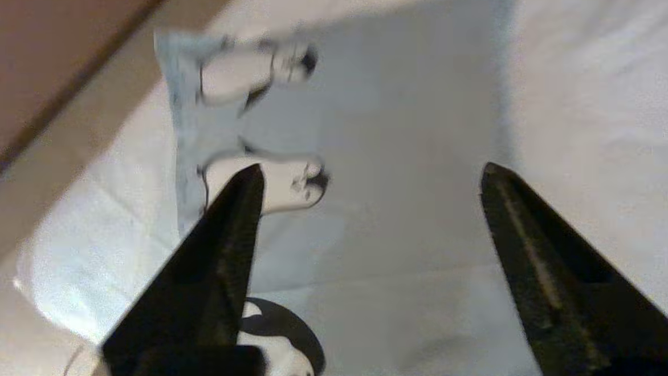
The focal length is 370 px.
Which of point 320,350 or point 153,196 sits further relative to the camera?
point 153,196

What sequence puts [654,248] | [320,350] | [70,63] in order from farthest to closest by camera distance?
1. [70,63]
2. [654,248]
3. [320,350]

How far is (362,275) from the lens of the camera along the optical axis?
24.9 centimetres

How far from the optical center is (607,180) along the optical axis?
0.425 m

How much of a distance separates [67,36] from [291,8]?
923 mm

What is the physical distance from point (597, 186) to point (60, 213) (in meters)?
0.658

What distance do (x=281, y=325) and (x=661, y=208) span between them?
44.6cm

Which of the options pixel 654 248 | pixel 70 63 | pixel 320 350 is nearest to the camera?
pixel 320 350

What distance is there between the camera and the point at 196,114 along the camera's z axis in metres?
0.367

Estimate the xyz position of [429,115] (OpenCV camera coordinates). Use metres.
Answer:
(0.080, -0.060, 0.306)

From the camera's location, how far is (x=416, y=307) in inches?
9.56

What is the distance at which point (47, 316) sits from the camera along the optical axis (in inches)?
17.46

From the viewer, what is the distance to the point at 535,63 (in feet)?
1.586

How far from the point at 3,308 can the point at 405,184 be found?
1.714 feet

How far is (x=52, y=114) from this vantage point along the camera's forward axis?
117.7 centimetres

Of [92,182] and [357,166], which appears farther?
[92,182]

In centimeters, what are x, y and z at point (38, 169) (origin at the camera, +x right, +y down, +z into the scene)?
(-92.0, -5.7, 117.7)

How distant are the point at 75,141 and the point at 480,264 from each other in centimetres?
132.9

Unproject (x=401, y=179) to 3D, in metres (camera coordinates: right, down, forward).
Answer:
(0.051, -0.006, 0.278)

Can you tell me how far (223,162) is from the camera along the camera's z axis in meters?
0.328

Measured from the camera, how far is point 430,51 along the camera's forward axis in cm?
33.5

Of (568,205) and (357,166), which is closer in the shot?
(357,166)

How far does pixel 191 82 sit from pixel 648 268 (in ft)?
1.737
